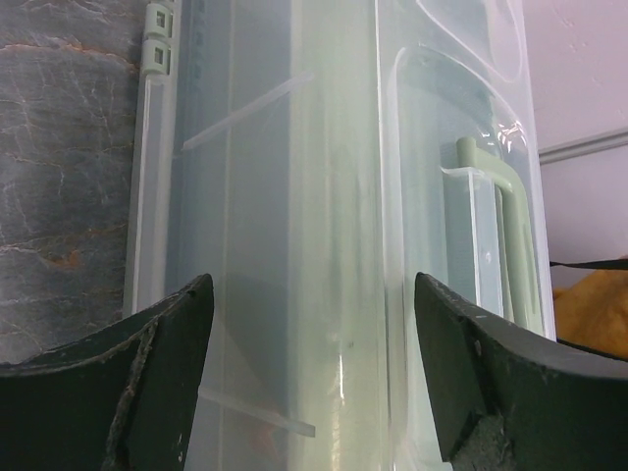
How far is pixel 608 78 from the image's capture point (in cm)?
57.9

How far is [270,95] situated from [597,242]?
85.1 cm

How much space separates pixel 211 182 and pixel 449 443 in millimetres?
153

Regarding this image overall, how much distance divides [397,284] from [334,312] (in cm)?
3.1

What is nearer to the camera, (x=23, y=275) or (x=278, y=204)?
(x=278, y=204)

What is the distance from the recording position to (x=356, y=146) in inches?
5.80

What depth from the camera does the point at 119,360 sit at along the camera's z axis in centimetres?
7.8

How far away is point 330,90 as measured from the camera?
149 mm

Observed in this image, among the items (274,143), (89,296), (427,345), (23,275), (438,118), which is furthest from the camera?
(89,296)

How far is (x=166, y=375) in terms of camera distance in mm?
102

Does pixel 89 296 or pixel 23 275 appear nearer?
pixel 23 275

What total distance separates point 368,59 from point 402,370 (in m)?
0.124

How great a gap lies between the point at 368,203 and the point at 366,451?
0.286 ft

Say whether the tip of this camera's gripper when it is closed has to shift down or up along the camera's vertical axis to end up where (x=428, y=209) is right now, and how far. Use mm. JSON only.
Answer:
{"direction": "up", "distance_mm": 32}

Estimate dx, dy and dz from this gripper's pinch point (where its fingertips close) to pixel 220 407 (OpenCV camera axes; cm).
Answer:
(-3.9, 5.0, 0.7)

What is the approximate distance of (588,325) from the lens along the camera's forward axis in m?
0.573

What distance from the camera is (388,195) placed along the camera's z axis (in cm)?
15.1

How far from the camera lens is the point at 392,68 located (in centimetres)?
16.5

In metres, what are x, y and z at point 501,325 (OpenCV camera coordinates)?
(0.046, 0.022, 0.096)

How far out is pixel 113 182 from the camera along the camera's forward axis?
0.272 metres

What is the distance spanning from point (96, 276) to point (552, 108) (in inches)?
28.79

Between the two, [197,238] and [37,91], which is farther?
[37,91]

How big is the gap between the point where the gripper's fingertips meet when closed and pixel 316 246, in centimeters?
2.0

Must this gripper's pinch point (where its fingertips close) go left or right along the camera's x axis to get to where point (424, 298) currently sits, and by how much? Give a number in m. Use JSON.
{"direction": "right", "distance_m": 0.039}

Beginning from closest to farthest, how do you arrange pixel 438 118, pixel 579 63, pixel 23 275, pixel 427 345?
1. pixel 427 345
2. pixel 438 118
3. pixel 23 275
4. pixel 579 63

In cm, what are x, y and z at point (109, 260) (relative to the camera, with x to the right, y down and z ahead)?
(-14.6, 1.7, 26.5)

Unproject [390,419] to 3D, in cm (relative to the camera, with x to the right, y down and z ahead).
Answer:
(2.5, 6.5, 13.6)
